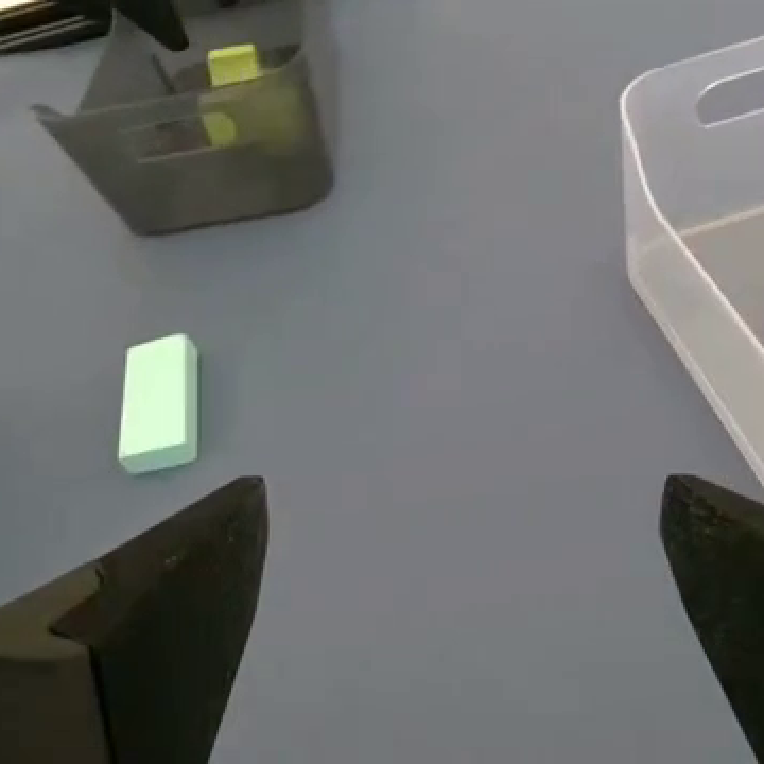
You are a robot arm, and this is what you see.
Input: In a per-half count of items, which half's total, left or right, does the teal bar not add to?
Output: right
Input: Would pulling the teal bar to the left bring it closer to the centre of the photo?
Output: no
